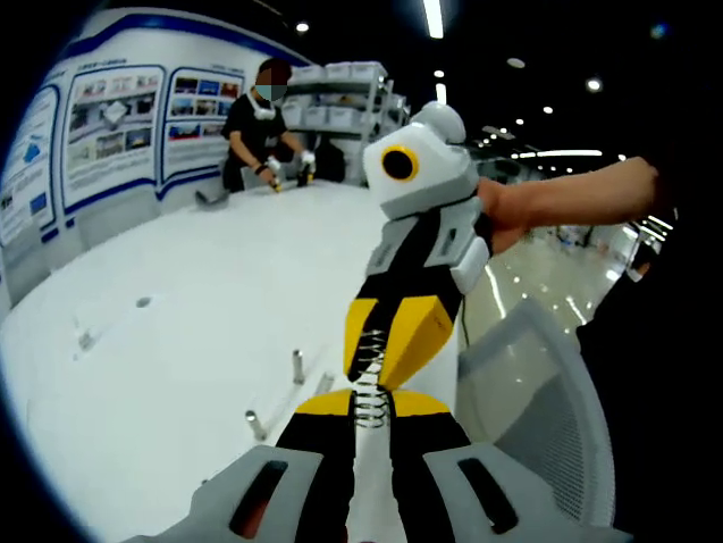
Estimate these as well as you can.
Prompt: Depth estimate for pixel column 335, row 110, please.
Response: 2.13 m

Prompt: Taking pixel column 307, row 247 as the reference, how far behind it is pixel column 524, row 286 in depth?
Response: 1.88 m

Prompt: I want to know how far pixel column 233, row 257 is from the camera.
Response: 0.56 m

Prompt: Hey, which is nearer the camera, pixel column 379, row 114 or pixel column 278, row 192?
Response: pixel column 278, row 192

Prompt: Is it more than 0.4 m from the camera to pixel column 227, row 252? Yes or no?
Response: yes

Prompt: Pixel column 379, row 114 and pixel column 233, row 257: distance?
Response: 2.70 m

